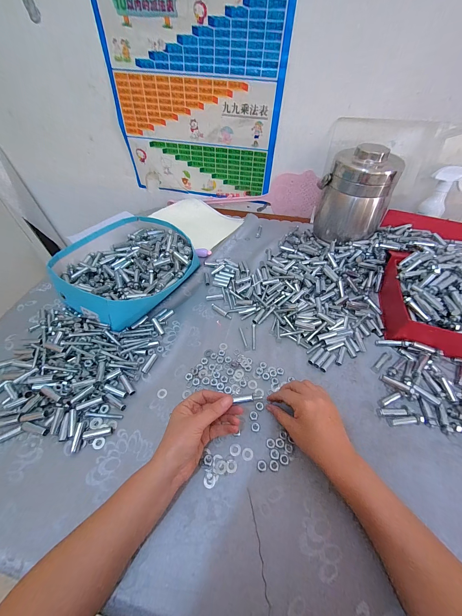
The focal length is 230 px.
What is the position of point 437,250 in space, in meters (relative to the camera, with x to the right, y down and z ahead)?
(0.440, -0.123, 0.500)

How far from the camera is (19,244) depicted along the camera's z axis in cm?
104.7

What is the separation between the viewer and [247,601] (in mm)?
254

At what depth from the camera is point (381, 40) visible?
0.49 metres

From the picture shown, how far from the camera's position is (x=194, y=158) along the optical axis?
0.72 metres

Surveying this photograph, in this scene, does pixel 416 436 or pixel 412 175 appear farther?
pixel 412 175

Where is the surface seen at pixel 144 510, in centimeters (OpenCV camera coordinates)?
(-9.5, 22.3, 25.8)

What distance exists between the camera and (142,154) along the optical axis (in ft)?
2.44

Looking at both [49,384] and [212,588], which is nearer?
[212,588]

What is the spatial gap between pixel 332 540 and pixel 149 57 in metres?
1.00

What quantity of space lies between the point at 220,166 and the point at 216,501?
815mm

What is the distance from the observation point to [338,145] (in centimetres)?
63.4

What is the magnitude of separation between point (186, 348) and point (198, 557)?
0.29 metres

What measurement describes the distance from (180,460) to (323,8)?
0.85 metres

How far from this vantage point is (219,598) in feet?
0.84

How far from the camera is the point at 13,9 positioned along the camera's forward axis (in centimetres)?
58.0

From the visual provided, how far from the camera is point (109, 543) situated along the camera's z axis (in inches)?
9.43

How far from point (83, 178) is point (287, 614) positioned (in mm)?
1220

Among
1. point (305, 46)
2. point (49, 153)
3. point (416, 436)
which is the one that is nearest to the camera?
point (416, 436)

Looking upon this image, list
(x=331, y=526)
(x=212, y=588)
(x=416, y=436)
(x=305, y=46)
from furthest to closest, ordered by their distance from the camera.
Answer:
(x=305, y=46) > (x=416, y=436) > (x=331, y=526) > (x=212, y=588)

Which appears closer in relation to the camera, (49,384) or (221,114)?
(49,384)

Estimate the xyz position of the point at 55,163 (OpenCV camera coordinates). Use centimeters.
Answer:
(-66.2, -54.6, 88.2)

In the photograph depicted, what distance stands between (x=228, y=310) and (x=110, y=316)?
232 mm
